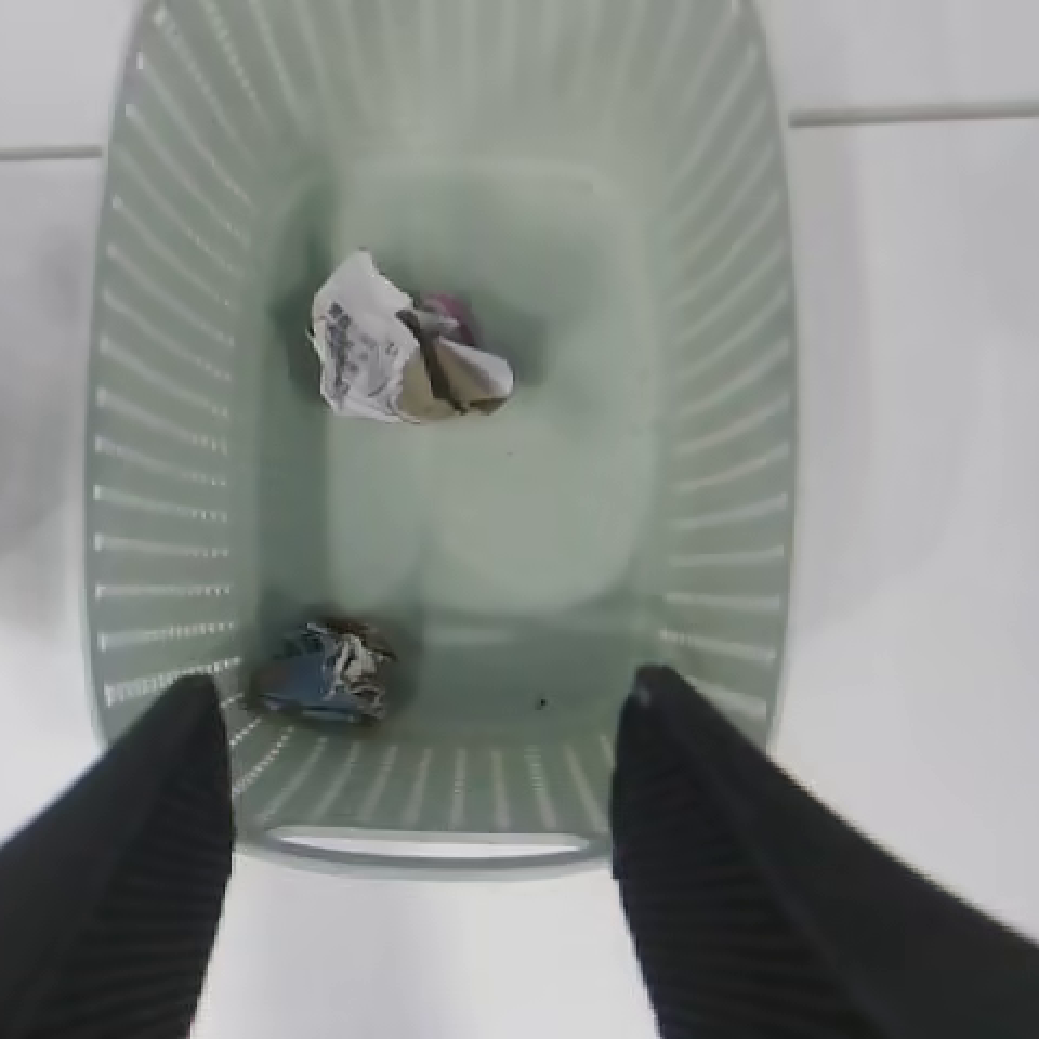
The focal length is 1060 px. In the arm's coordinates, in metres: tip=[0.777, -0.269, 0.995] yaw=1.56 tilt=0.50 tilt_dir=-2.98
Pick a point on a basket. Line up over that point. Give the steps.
Basket: pixel (566, 163)
Spot straight below the gripper: (462, 603)
Gap right in the picture ≈ 0.034 m
Gap up in the picture ≈ 0.136 m
Picture right, in the arm's axes = (cos(yaw), sin(yaw)) = (cos(1.56), sin(1.56)) = (0.011, 1.000)
Picture up, in the arm's axes = (-sin(yaw), cos(yaw)) = (-1.000, 0.011)
Move = gap right × picture right + gap up × picture up = 0.034 × (0.011, 1.000) + 0.136 × (-1.000, 0.011) = (-0.136, 0.035) m
Goal = tip + move = (0.777, -0.269) + (-0.136, 0.035) = (0.641, -0.234) m
Length of the move = √((-0.136)² + 0.035²) = 0.140 m
Lined up to begin with (within 0.02 m)? 0.140 ≥ 0.02, so no
